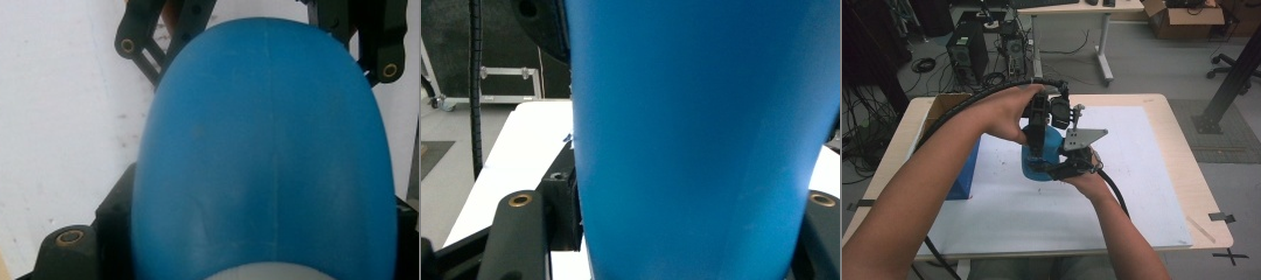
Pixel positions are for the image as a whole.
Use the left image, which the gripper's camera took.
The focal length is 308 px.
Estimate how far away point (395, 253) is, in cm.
7.0
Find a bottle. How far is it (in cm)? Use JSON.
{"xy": [264, 166], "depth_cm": 6.5}
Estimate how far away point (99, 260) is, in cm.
6.6
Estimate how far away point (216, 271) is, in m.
0.062
